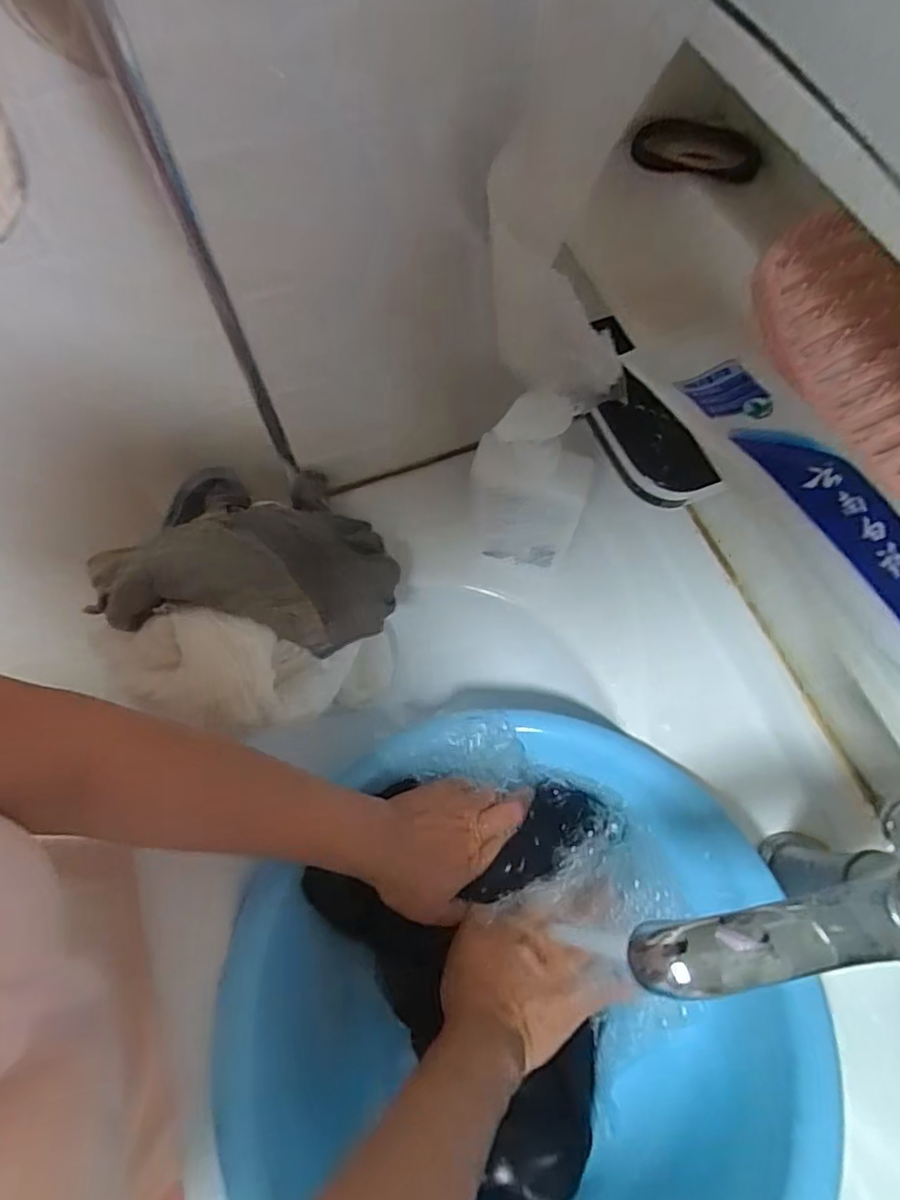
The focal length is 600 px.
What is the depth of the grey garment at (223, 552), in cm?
44.1
